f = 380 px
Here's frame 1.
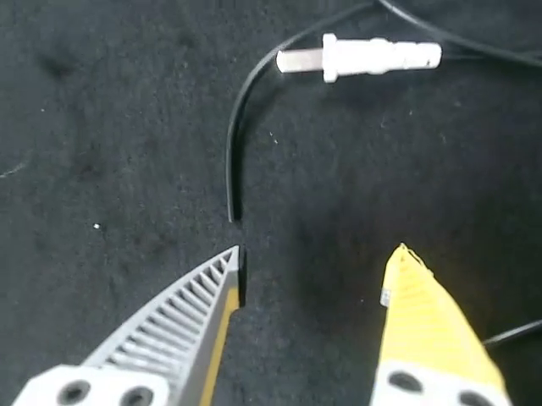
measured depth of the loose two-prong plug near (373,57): 13 cm
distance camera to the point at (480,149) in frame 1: 13 cm
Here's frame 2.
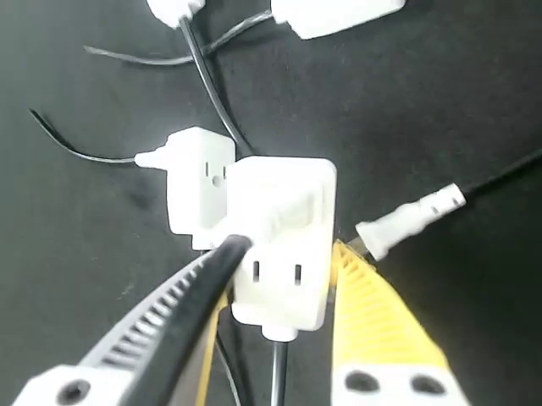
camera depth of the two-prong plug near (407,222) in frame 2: 15 cm
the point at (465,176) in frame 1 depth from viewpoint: 13 cm
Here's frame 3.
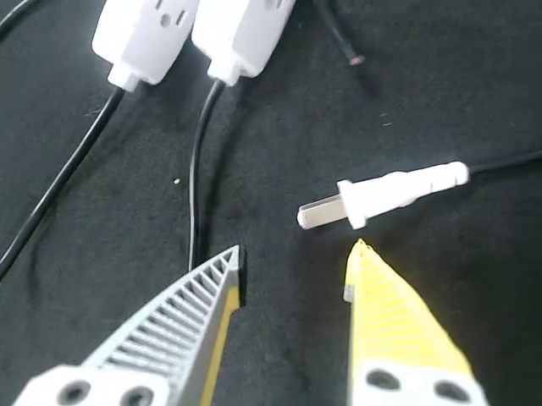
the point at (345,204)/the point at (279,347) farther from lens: the point at (279,347)
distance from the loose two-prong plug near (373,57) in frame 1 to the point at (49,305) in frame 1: 17 cm
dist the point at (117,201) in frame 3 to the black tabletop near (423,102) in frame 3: 13 cm
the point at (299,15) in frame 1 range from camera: 16 cm
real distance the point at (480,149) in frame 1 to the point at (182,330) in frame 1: 11 cm
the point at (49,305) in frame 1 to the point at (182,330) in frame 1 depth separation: 9 cm
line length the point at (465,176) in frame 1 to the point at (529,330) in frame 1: 5 cm
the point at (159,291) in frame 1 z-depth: 16 cm
